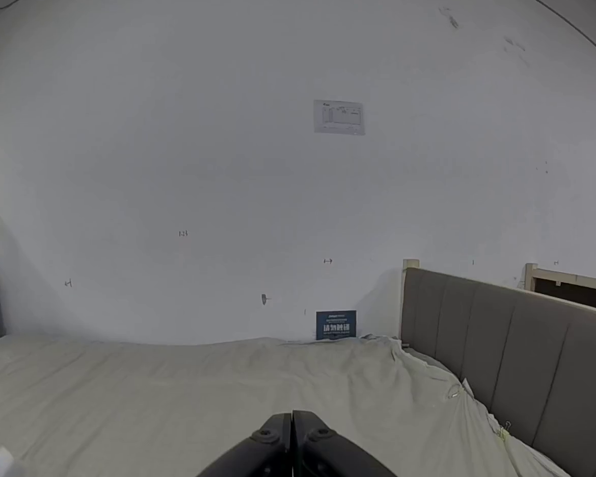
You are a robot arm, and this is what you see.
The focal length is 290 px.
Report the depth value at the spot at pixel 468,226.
Roughly 1.275 m from the viewpoint.
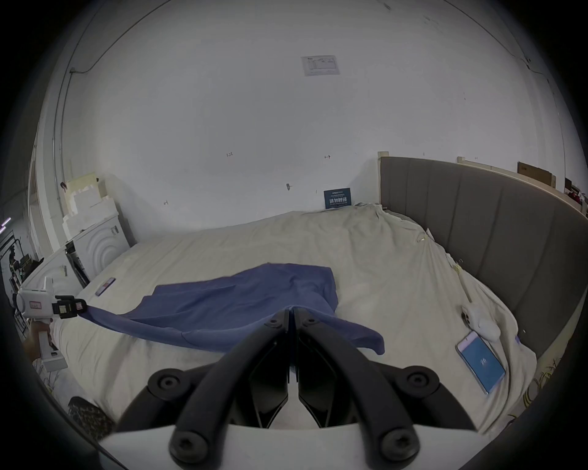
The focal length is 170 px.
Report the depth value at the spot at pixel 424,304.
Roughly 0.317 m from the viewpoint.
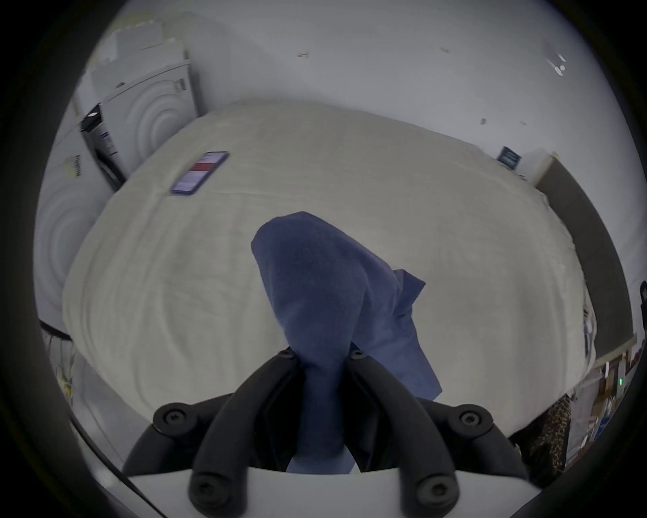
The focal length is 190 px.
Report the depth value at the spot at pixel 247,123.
Roughly 0.552 m from the viewpoint.
